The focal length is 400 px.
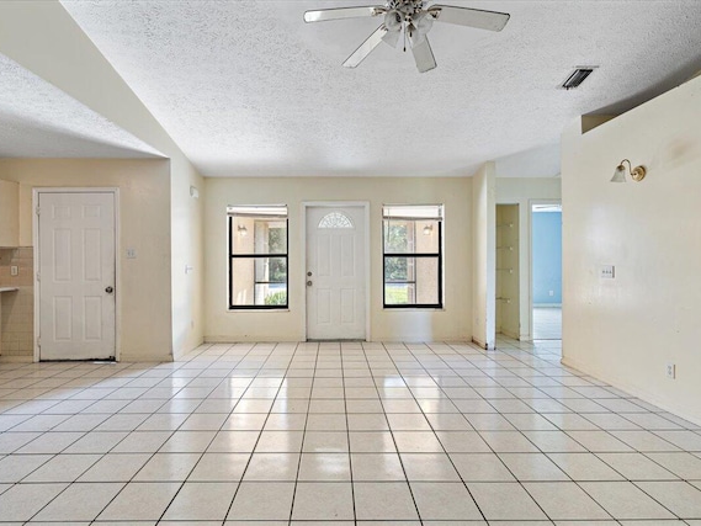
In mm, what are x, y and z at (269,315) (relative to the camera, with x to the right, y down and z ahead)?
(-1225, 792, 5991)

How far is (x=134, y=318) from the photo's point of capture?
474 centimetres

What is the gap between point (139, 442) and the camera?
2.61m

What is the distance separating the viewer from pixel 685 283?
3105mm

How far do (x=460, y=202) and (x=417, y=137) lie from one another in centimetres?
175

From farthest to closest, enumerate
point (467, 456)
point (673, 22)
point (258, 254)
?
point (258, 254)
point (673, 22)
point (467, 456)

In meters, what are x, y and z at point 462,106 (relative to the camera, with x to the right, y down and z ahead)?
(1.11, -1.56, 4.05)

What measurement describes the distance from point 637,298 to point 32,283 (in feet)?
20.8

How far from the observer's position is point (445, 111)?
4143 mm

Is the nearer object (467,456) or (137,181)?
(467,456)

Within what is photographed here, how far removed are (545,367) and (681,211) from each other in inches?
84.7

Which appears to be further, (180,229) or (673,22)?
(180,229)

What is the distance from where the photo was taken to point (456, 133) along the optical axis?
4593 millimetres

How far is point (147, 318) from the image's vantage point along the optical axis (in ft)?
15.6

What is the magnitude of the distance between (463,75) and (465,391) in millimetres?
2822

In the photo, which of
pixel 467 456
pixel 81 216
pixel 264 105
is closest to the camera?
pixel 467 456

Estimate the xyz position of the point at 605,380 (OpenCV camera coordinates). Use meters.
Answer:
(2.43, 1.12, 3.94)

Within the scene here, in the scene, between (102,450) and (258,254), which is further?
(258,254)

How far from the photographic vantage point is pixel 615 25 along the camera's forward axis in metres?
2.98

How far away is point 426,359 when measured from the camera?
196 inches

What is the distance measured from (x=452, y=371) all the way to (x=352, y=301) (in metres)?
2.11

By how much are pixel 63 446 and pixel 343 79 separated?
3501mm

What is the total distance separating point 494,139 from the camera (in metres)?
4.77
